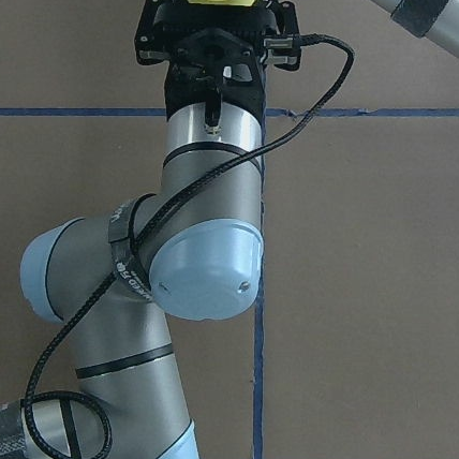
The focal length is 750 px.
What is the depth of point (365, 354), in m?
0.796
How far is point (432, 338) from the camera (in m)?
0.801
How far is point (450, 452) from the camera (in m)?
0.763
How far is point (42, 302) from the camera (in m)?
0.574
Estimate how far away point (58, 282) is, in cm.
56.1
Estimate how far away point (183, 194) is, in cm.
52.3
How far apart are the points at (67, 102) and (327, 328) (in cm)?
40.9
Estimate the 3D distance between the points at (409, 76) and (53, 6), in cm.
45.4
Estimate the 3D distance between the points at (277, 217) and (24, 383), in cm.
32.3
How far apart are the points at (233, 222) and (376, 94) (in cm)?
44.5
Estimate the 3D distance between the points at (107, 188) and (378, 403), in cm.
38.4
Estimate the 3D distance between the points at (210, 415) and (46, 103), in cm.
41.6
